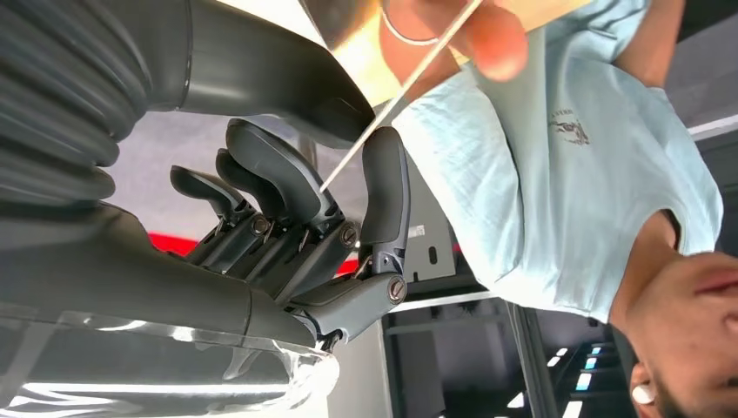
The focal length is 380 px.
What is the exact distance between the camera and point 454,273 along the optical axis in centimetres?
87.2

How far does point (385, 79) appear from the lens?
1.718 ft

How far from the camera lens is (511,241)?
395mm

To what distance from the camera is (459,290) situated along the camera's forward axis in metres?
0.848

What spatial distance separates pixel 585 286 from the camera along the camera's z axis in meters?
0.411

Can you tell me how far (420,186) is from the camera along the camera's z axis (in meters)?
1.000

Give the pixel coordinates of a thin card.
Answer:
(397, 99)
